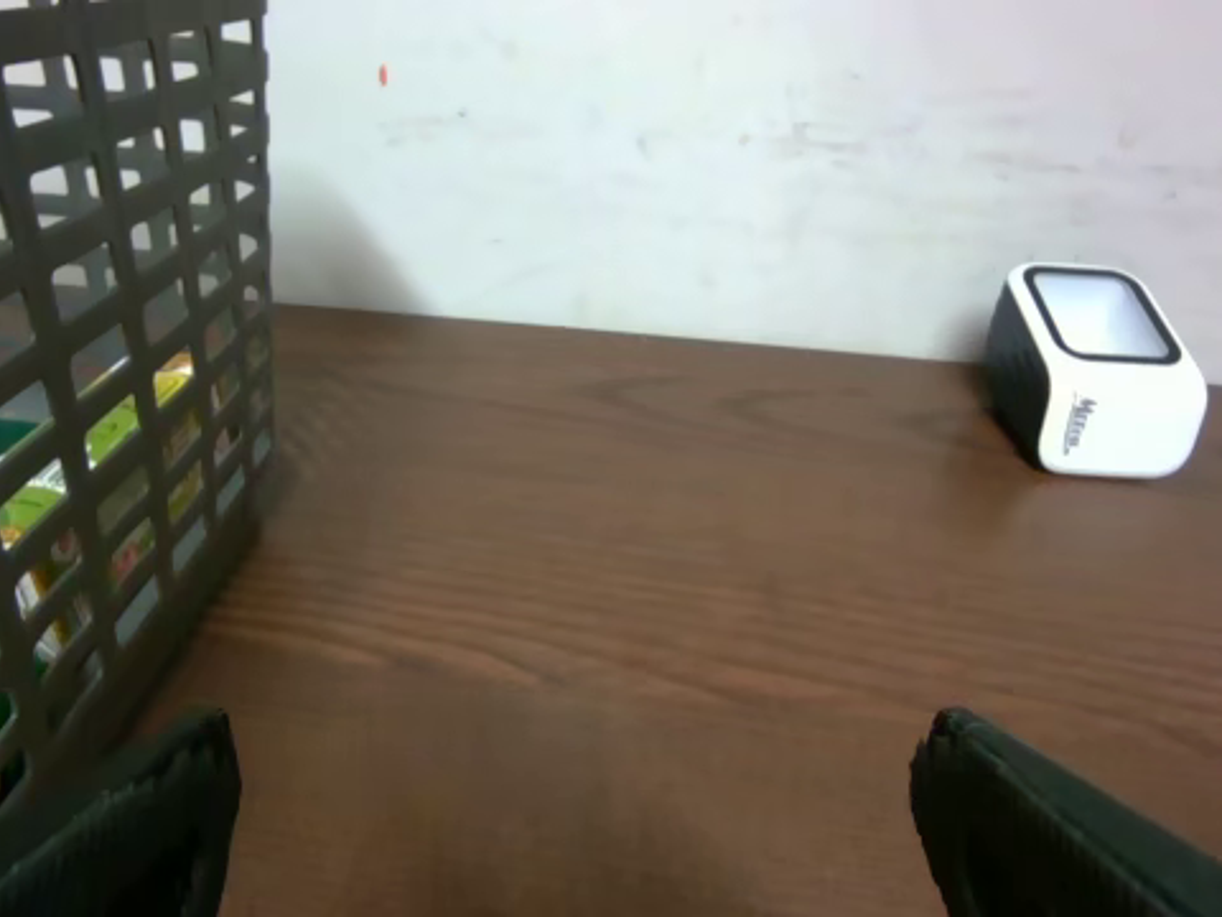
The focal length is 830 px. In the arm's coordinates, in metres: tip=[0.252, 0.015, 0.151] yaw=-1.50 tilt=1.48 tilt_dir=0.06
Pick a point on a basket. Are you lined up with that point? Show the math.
Basket: pixel (14, 192)
Going straight down, the gripper lands: below the image
Error right in the image: about -0.123 m
Error up in the image: about 0.119 m
Image right, in the arm's axes = (cos(yaw), sin(yaw)) = (cos(-1.50), sin(-1.50)) = (0.071, -0.997)
Image up, in the arm's axes = (-sin(yaw), cos(yaw)) = (0.997, 0.071)
Move = error right * image right + error up * image up = -0.123 * (0.071, -0.997) + 0.119 * (0.997, 0.071) = (0.110, 0.131) m
Target = tip + move = (0.252, 0.015) + (0.110, 0.131) = (0.362, 0.146) m
Length of the move = sqrt(0.110^2 + 0.131^2) = 0.171 m
Lined up (within 0.02 m)? 0.171 >= 0.02, so no
